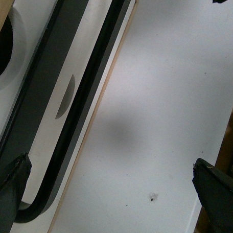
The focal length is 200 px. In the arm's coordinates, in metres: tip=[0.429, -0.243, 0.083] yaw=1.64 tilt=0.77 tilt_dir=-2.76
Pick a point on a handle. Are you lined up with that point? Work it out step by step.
Handle: at (44, 74)
Spot straight below the gripper: (132, 155)
Error right in the image ≈ -0.036 m
Error up in the image ≈ 0.045 m
Image right, in the arm's axes = (cos(yaw), sin(yaw)) = (cos(1.64), sin(1.64)) = (-0.069, 0.998)
Image up, in the arm's axes = (-sin(yaw), cos(yaw)) = (-0.998, -0.069)
Move = error right * image right + error up * image up = -0.036 * (-0.069, 0.998) + 0.045 * (-0.998, -0.069) = (-0.042, -0.039) m
Target = tip + move = (0.429, -0.243) + (-0.042, -0.039) = (0.387, -0.282) m
Length of the move = sqrt((-0.042)^2 + (-0.039)^2) = 0.057 m
Lined up (within 0.02 m)? 0.057 >= 0.02, so no
